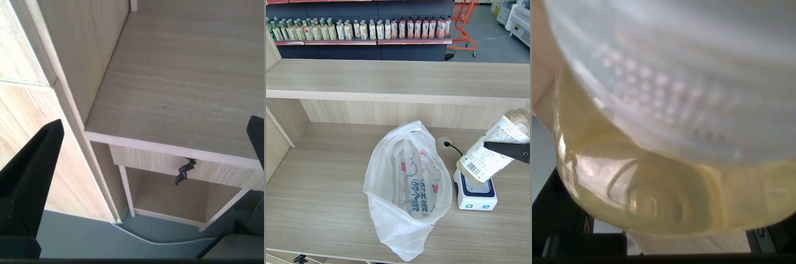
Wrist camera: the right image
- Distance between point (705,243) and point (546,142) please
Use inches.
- About 71.6 inches, straight-line.
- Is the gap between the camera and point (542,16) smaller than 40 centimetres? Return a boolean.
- False
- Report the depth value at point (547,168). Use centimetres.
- About 172.3 centimetres.
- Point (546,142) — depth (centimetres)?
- Approximately 185.0 centimetres.
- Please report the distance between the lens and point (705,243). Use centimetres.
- It's 34.0 centimetres away.
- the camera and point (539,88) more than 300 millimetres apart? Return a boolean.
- True
